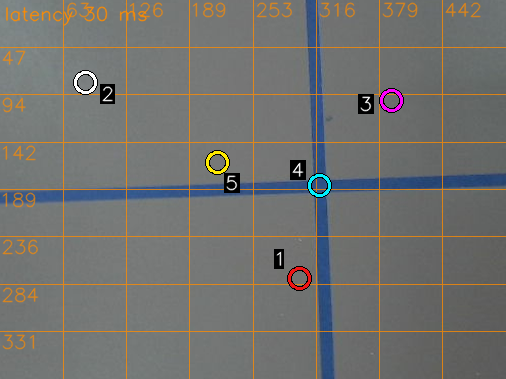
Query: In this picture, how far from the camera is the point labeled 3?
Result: 14.9 inches.
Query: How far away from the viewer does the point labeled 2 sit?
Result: Somewhere near 15.6 inches.
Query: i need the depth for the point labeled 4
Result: It's roughly 14.9 inches from the lens.
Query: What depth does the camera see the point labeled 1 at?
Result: Close to 14.7 inches.
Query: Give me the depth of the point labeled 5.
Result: About 15.1 inches from the camera.
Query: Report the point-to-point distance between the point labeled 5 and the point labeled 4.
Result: Looks like 3.3 inches.
